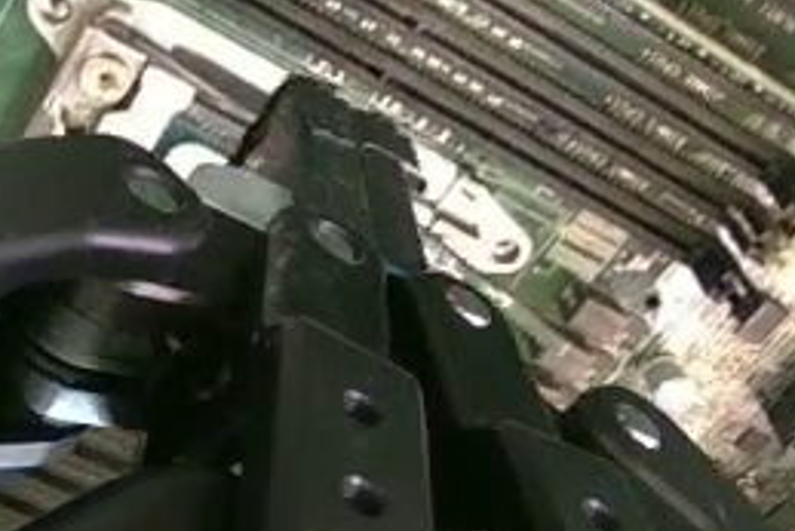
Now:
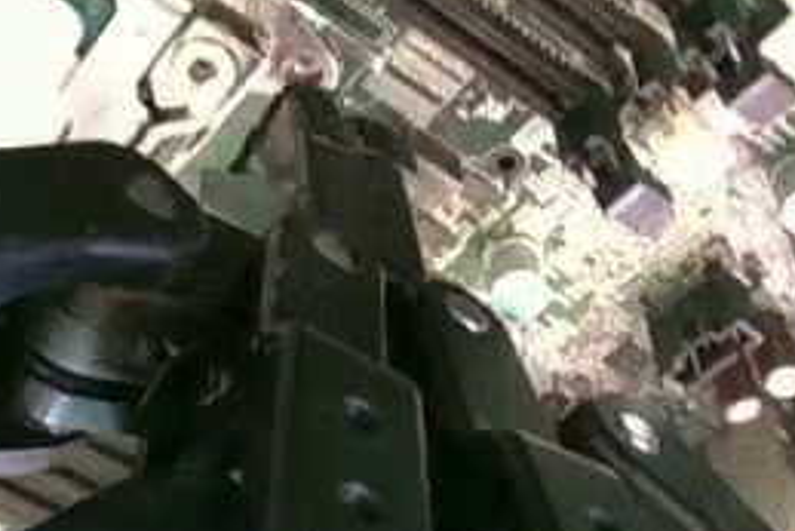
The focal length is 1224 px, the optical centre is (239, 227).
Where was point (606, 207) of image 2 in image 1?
[741, 324]
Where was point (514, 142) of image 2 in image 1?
[657, 285]
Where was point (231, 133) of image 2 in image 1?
hidden
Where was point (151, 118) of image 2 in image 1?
hidden
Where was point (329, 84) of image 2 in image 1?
[524, 258]
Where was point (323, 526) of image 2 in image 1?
on the gripper
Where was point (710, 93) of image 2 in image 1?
out of view
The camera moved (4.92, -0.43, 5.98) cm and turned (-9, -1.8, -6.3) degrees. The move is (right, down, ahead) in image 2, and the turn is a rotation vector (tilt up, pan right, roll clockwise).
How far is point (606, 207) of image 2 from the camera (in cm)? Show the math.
Same point in image 1: (741, 324)
Lens distortion: small
With the camera's turn undone = (741, 324) rotated by (9, 1.8, 6.3) degrees = (781, 189)
Disparity in x = 781 - 606 = 175 px
Pixels from centre = 781 - 239 = 542 px
Depth = (focal length * move right - pixels from centre * move ahead) / disparity = (1224 * 4.92 - 542 * 5.98) / 175 = (6022.08 - 3241.16) / 175 = 2780.92 / 175 = 15.9 cm
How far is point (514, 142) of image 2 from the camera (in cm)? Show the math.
Same point in image 1: (657, 285)
Lens distortion: small
With the camera's turn undone = (657, 285) rotated by (9, 1.8, 6.3) degrees = (703, 141)
Disparity in x = 703 - 514 = 189 px
Pixels from centre = 703 - 239 = 464 px
Depth = (focal length * move right - pixels from centre * move ahead) / disparity = (1224 * 4.92 - 464 * 5.98) / 189 = (6022.08 - 2774.72) / 189 = 3247.36 / 189 = 17.2 cm
